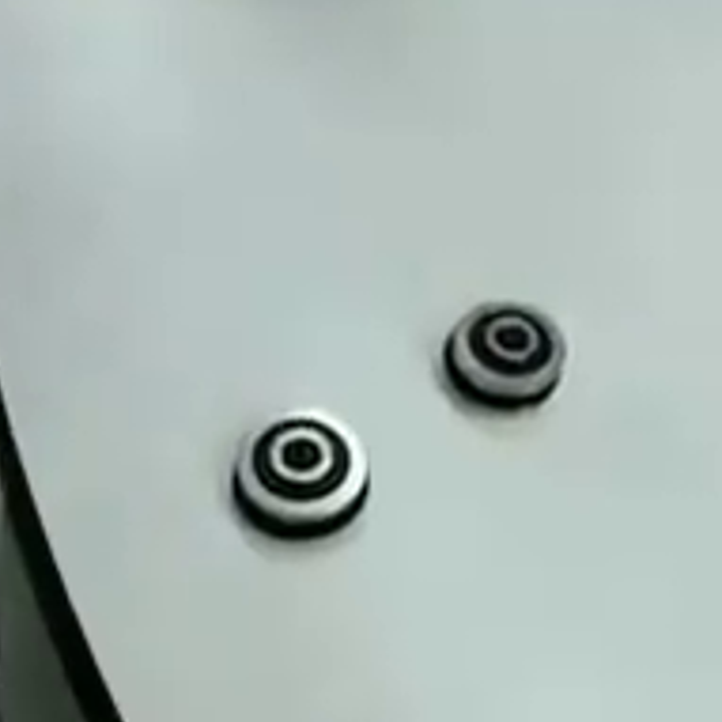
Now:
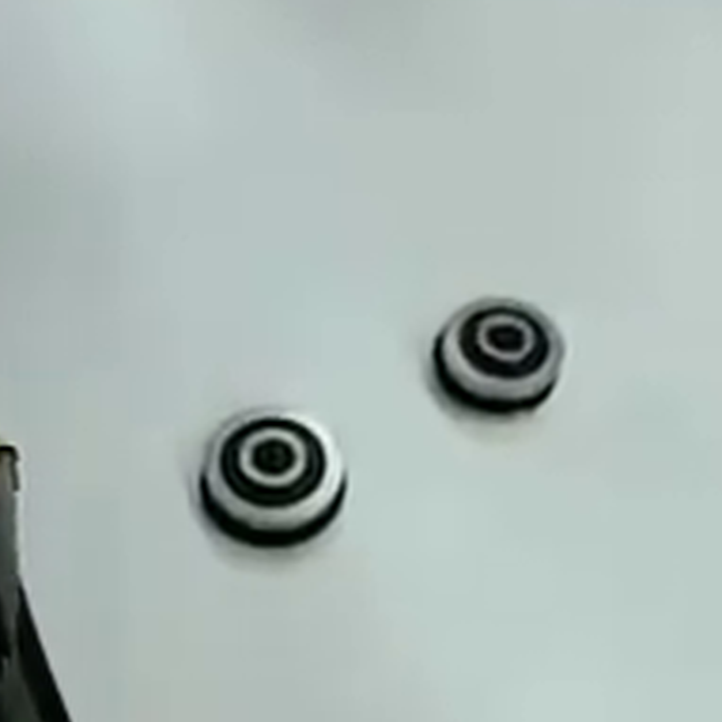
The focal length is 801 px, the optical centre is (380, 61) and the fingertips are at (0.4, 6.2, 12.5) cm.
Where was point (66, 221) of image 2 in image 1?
[80, 233]
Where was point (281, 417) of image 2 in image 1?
[307, 417]
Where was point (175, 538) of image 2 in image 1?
[210, 534]
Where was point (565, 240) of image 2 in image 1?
[558, 239]
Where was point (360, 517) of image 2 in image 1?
[381, 512]
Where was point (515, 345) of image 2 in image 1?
[521, 345]
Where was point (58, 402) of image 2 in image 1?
[83, 404]
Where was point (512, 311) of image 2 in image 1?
[517, 314]
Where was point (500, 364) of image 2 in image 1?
[508, 363]
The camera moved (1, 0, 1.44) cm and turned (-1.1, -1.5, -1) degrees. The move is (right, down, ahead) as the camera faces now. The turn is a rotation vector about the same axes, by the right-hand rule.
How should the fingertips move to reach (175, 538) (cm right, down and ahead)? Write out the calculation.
Match in image 1: (210, 534)
Lens distortion: large, but it has little effect on this depth
With the camera's turn undone = (210, 534) rotated by (1.1, 1.5, 1) degrees = (226, 508)
Disparity in x = 226 − 175 = 51 px
Pixels from centre = 226 − 380 = -154 px
Depth = (focal length × move right − pixels from centre × move ahead) ÷ disparity = (801 × 1 − (-154) × 1.44) ÷ 51 = (801 − (-221.76)) ÷ 51 = 1022.76 ÷ 51 = 20.1 cm
Right of the camera ≈ -6.0 cm
Down from the camera ≈ 14.1 cm
Offset = (right, down, depth) − fingertips = (-6.0, 14.1, 20.1) − (0.4, 6.2, 12.5) = (-6.4, 7.9, 7.6) cm
Between the fingers? no
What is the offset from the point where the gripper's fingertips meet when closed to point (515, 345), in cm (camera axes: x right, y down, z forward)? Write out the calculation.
Match in image 1: (521, 345)
Lens distortion: large, but it has little effect on this depth
With the camera's turn undone = (521, 345) rotated by (1.1, 1.5, 1) degrees = (537, 332)
Disparity in x = 537 − 515 = 22 px
Pixels from centre = 537 − 380 = 157 px
Depth = (focal length × move right − pixels from centre × move ahead) ÷ disparity = (801 × 1 − 157 × 1.44) ÷ 22 = (801 − 226.08) ÷ 22 = 574.92 ÷ 22 = 26.1 cm
Right of the camera ≈ 4.7 cm
Down from the camera ≈ 9.8 cm
Offset = (right, down, depth) − fingertips = (4.7, 9.8, 26.1) − (0.4, 6.2, 12.5) = (4.3, 3.6, 13.6) cm
Between the fingers? no
